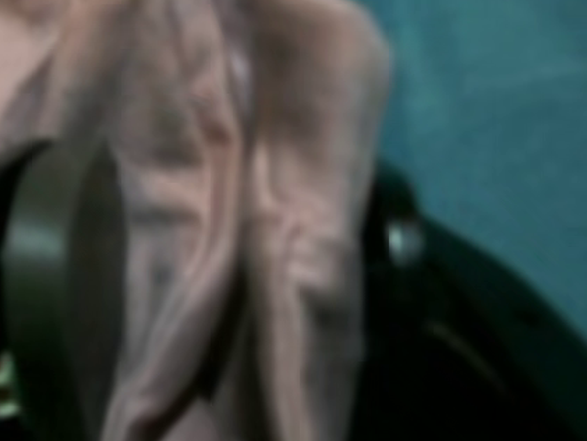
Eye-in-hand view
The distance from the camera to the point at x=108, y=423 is 9.3 cm.
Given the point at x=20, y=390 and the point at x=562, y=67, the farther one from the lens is the point at x=562, y=67.
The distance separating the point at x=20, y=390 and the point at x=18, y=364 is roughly 0.4 cm.
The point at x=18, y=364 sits 8.2 cm from the camera.
